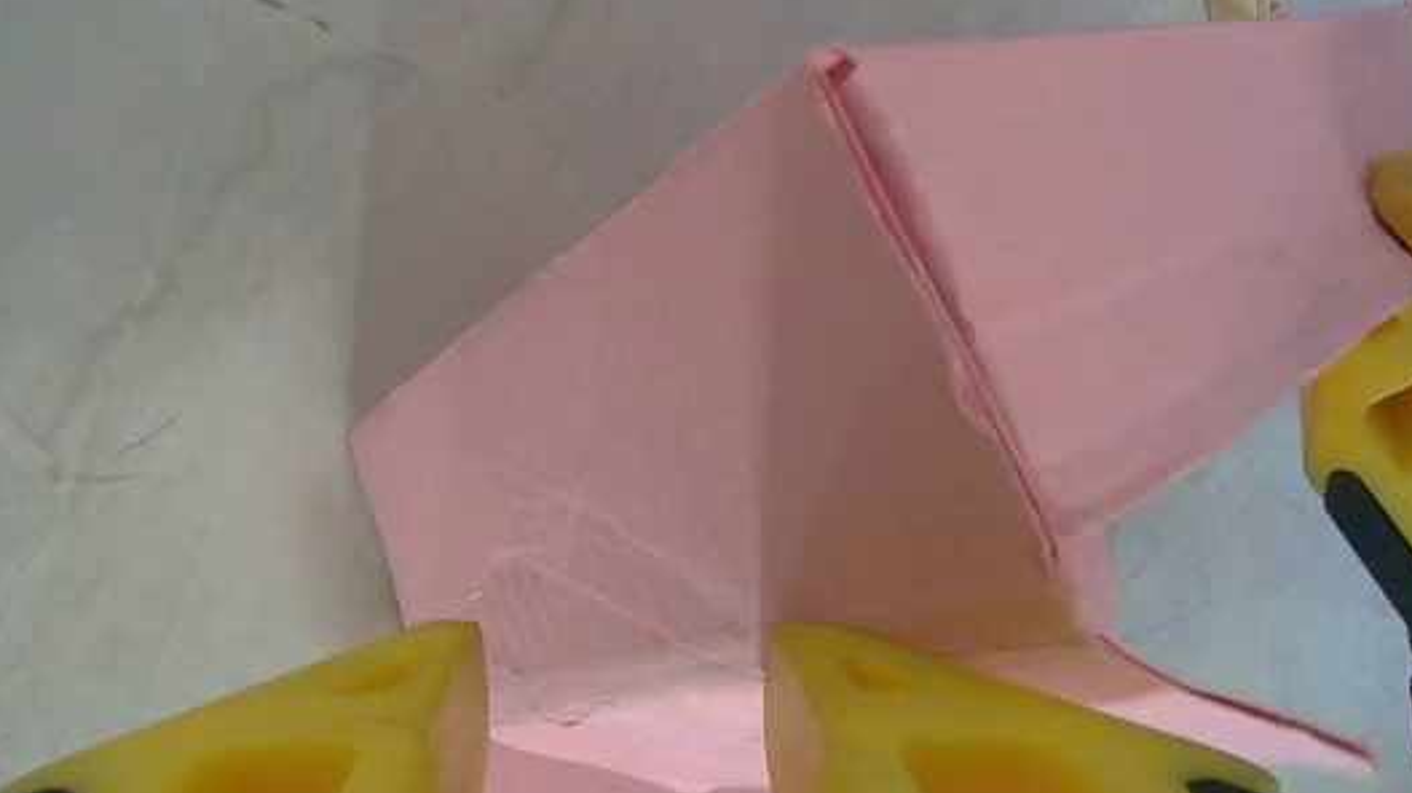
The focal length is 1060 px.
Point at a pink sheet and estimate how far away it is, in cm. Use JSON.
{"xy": [861, 373], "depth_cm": 8.3}
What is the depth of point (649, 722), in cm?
12.0
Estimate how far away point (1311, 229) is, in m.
0.119
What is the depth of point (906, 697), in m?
0.075
